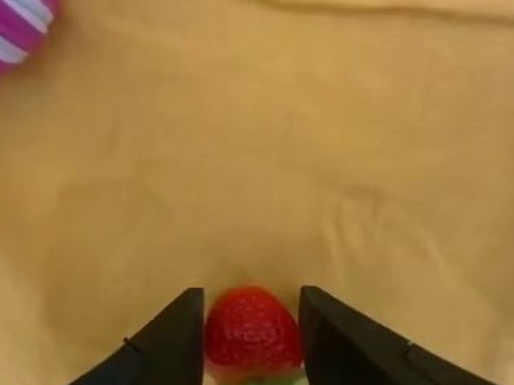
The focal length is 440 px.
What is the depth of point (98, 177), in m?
0.108
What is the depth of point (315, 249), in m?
0.106
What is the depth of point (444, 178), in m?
0.101
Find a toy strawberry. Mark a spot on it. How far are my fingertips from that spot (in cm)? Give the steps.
Where the fingertips would meet: pixel (250, 305), depth ≈ 10.9 cm
Toy strawberry: pixel (250, 328), depth ≈ 10.2 cm
Ahead = object depth - fingertip depth = 10.2 - 10.9 = -0.7 cm
Right of the fingertips ≈ -0.1 cm
Down from the fingertips ≈ 0.4 cm
Total distance = √(ahead² + right² + down²) = √((-0.7)² + (-0.1)² + 0.4²) = 0.8 cm
